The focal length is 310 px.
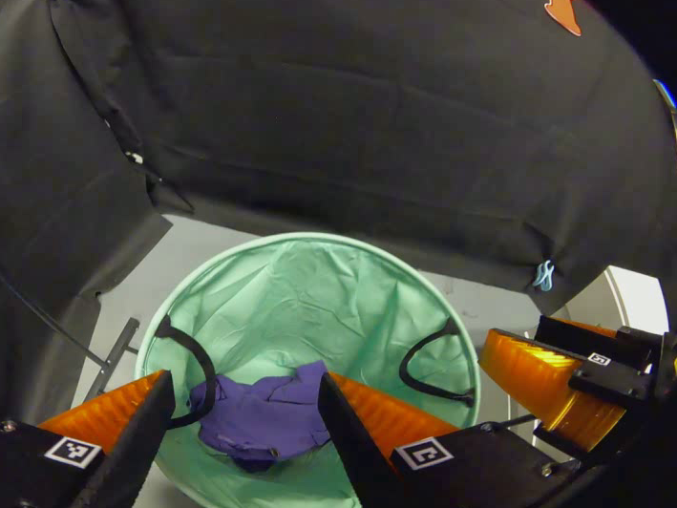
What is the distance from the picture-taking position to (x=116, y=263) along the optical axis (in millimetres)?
337

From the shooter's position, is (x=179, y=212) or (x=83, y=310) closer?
(x=83, y=310)

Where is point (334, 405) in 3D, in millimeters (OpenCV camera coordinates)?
(3, 75, 120)

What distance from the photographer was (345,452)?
98 mm

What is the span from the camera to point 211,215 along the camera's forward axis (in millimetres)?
451

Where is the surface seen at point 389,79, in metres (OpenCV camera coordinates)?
(0.069, -0.205, 0.275)

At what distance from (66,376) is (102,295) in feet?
0.467

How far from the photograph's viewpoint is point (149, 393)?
9.6 cm

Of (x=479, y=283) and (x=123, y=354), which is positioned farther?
(x=479, y=283)

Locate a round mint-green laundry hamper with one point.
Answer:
(308,284)

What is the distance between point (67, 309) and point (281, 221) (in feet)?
1.139

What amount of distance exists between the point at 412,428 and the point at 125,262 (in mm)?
418

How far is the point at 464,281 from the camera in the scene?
519 mm

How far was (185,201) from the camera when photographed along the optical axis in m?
0.436

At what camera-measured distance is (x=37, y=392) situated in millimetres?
191

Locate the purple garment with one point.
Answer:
(265, 417)

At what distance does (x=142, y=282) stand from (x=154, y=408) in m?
0.328

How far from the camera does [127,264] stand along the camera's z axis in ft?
1.152
